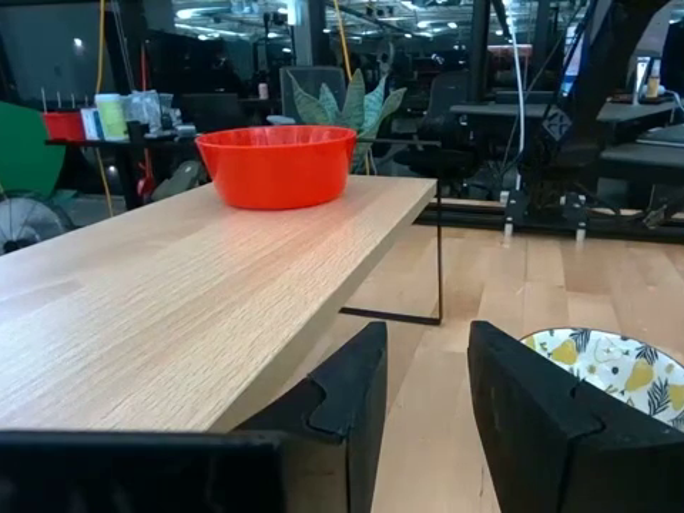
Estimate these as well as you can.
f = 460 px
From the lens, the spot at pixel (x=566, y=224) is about 27 inches away.
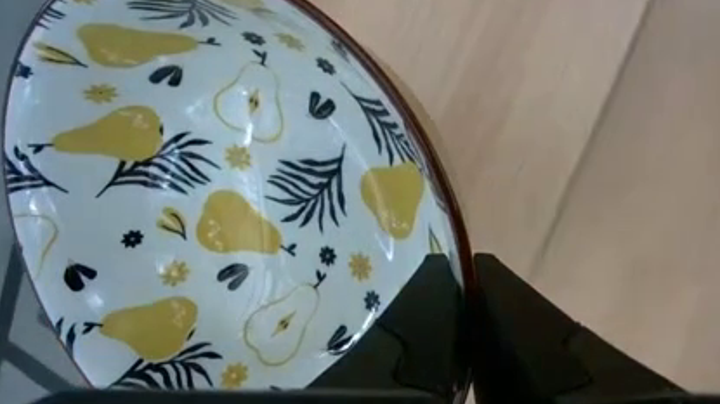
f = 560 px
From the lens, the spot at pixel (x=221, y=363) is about 6 inches away.
